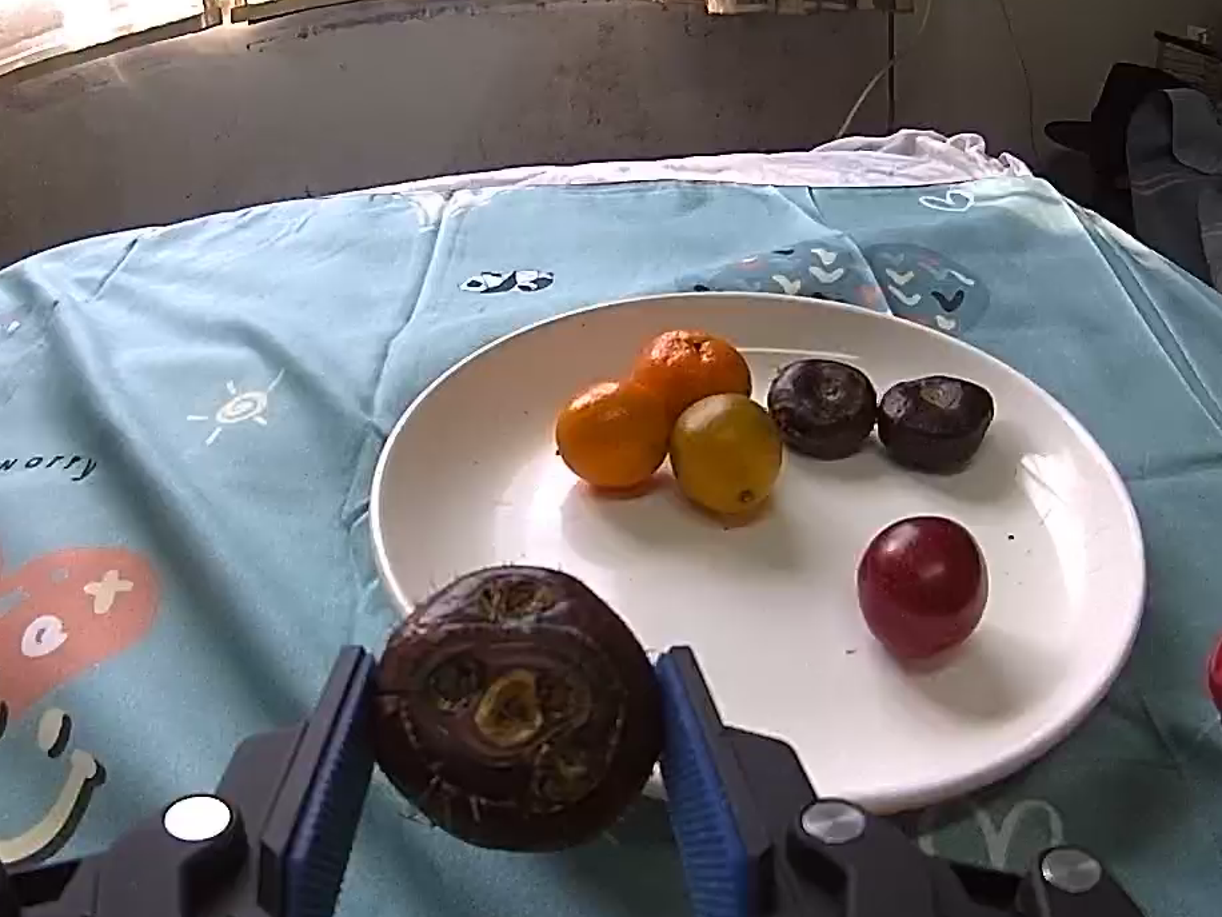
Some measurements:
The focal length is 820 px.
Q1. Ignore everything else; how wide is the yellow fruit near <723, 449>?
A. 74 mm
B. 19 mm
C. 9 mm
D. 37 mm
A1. D

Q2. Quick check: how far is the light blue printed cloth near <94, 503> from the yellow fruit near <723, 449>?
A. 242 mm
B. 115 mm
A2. A

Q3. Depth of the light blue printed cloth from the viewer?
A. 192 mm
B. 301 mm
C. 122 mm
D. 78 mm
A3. B

